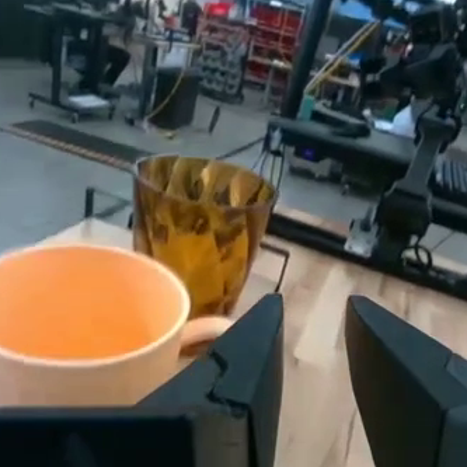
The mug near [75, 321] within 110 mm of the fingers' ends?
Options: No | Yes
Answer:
No
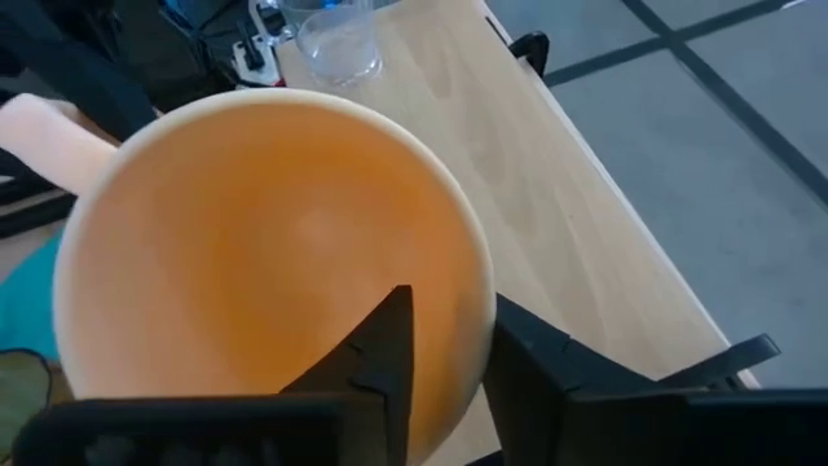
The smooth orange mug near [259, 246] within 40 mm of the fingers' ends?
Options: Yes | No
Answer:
No
